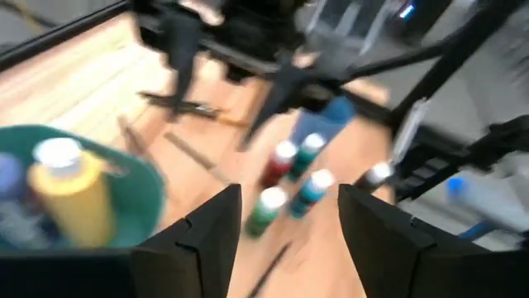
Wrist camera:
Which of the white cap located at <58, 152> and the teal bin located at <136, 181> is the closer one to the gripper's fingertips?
the white cap
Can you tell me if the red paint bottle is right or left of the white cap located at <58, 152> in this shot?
right
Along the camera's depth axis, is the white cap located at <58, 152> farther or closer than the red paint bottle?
closer
